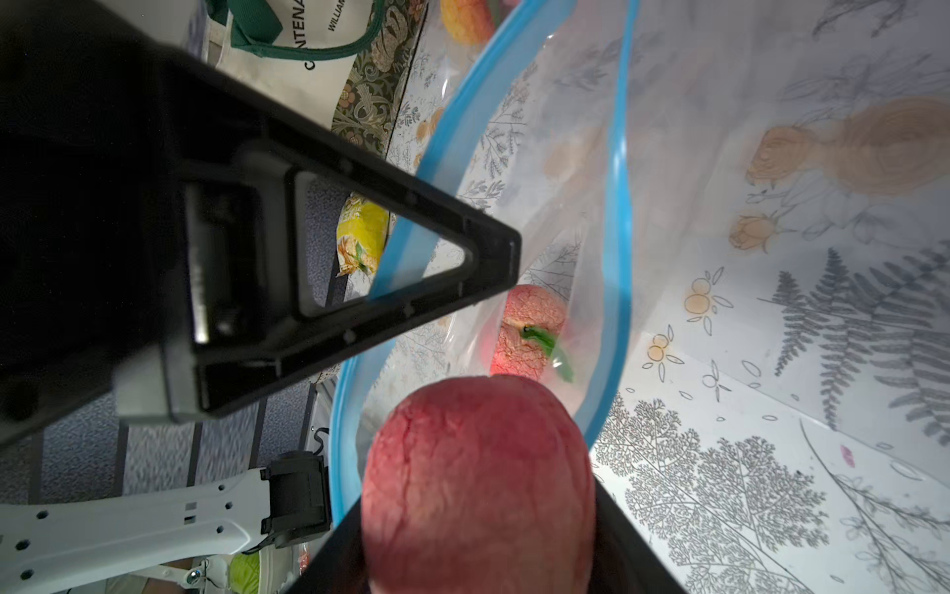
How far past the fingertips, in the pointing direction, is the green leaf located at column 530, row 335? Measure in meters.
0.145 meters
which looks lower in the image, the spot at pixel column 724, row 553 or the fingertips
the spot at pixel column 724, row 553
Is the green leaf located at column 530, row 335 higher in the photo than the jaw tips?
yep
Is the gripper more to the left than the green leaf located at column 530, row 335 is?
yep
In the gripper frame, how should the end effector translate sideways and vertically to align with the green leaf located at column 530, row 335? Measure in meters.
0.036 meters right, 0.043 meters down
